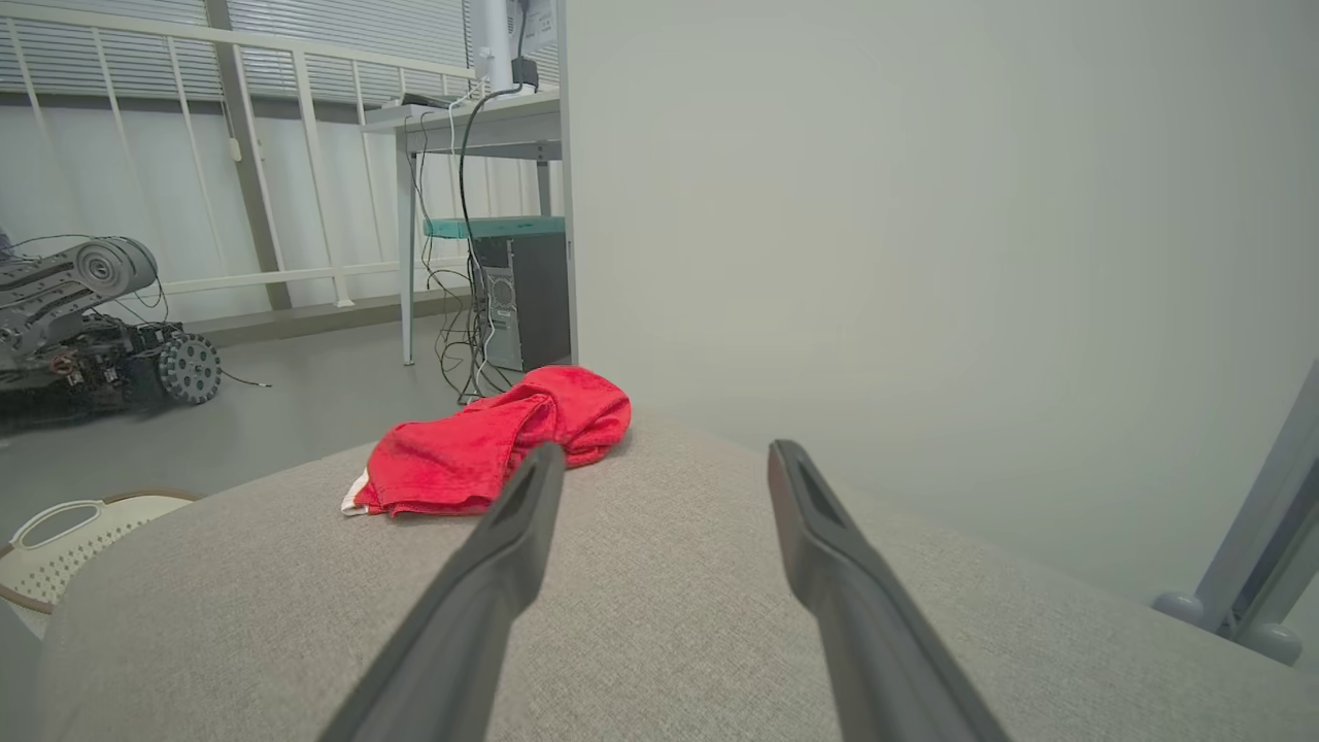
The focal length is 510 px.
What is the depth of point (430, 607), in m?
0.07
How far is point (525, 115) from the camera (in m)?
1.08
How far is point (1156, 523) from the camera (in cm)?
49.0
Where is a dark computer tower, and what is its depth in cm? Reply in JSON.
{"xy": [523, 259], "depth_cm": 174.1}
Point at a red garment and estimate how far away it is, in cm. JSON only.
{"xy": [441, 465], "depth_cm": 36.3}
